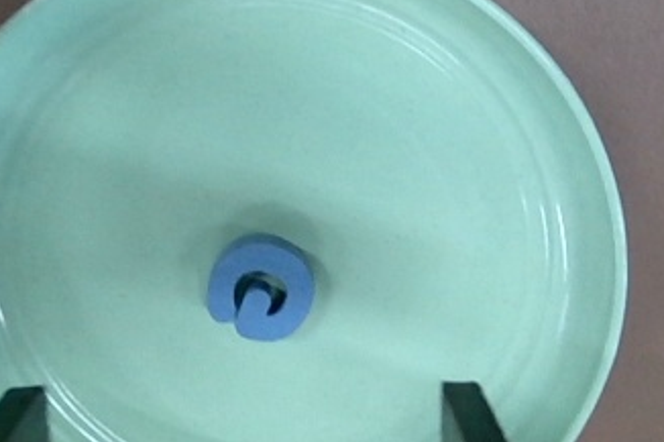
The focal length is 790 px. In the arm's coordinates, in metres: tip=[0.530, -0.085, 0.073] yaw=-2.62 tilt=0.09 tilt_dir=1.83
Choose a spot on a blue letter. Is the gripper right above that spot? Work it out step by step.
Blue letter: pixel (261, 288)
Where the gripper would land: (262, 279)
Gap right in the image ≈ 0.000 m
Gap up in the image ≈ -0.002 m
Image right, in the arm's axes = (cos(yaw), sin(yaw)) = (cos(-2.62), sin(-2.62)) = (-0.867, -0.498)
Image up, in the arm's axes = (-sin(yaw), cos(yaw)) = (0.498, -0.867)
Move = gap right × image right + gap up × image up = 0.000 × (-0.867, -0.498) + (-0.002) × (0.498, -0.867) = (-0.001, 0.002) m
Target = tip + move = (0.530, -0.085) + (-0.001, 0.002) = (0.529, -0.083) m
Distance to move = √((-0.001)² + 0.002²) = 0.002 m
Lined up (within 0.02 m)? 0.002 < 0.02, so yes
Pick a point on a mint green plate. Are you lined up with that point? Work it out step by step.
Mint green plate: pixel (455, 159)
Where the gripper would land: (262, 279)
Gap right in the image ≈ 0.056 m
Gap up in the image ≈ 0.033 m
Image right, in the arm's axes = (cos(yaw), sin(yaw)) = (cos(-2.62), sin(-2.62)) = (-0.867, -0.498)
Image up, in the arm's axes = (-sin(yaw), cos(yaw)) = (0.498, -0.867)
Move = gap right × image right + gap up × image up = 0.056 × (-0.867, -0.498) + 0.033 × (0.498, -0.867) = (-0.032, -0.056) m
Target = tip + move = (0.530, -0.085) + (-0.032, -0.056) = (0.498, -0.141) m
Distance to move = √((-0.032)² + (-0.056)²) = 0.064 m
Lined up (within 0.02 m)? 0.064 ≥ 0.02, so no
